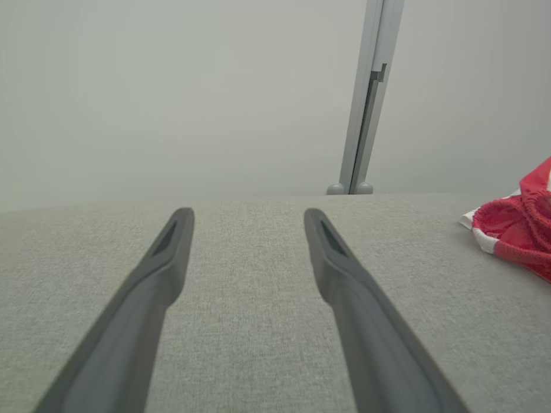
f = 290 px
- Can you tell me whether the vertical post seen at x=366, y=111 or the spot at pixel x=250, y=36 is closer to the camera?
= spot at pixel x=250, y=36
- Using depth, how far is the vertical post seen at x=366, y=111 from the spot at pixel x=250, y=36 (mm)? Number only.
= 288
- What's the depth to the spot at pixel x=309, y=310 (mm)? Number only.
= 213
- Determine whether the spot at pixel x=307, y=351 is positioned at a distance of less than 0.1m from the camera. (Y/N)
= N
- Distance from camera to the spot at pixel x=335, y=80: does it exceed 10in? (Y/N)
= Y
